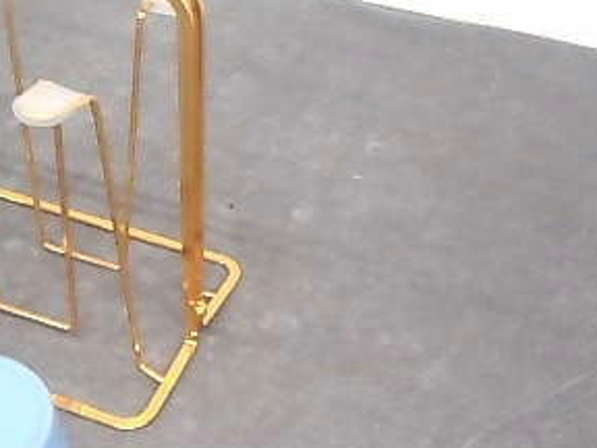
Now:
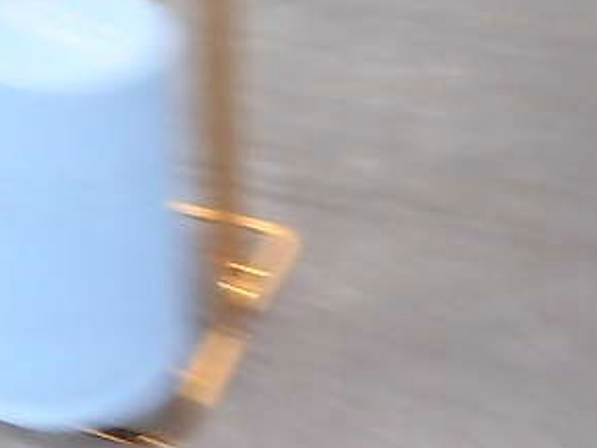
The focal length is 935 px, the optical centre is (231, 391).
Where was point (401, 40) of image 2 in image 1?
[337, 112]
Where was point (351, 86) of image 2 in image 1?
[294, 148]
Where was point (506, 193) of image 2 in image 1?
[412, 249]
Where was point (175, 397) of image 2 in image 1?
[141, 390]
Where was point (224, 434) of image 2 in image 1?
[180, 421]
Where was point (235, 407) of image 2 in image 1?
[186, 401]
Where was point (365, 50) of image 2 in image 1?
[308, 118]
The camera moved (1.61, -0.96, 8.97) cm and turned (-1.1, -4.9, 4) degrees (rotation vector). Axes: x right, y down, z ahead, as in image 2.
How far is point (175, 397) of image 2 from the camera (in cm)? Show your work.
In image 1: (141, 390)
Lens distortion: small
Without the rotation = (141, 390) rotated by (1.1, 4.9, -4) degrees = (221, 376)
Shift in x = 221 - 175 = 46 px
Pixels from centre = 221 - 231 = -10 px
Depth = (focal length * move right - pixels from centre * move ahead) / shift = (935 * 1.61 - (-10) * 8.97) / 46 = (1505.35 - (-89.7)) / 46 = 1595.05 / 46 = 34.7 cm
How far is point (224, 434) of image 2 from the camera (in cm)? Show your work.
In image 1: (180, 421)
Lens distortion: small
Without the rotation = (180, 421) rotated by (1.1, 4.9, -4) degrees = (262, 404)
Shift in x = 262 - 224 = 38 px
Pixels from centre = 262 - 231 = 31 px
Depth = (focal length * move right - pixels from centre * move ahead) / shift = (935 * 1.61 - 31 * 8.97) / 38 = (1505.35 - 278.07) / 38 = 1227.28 / 38 = 32.3 cm
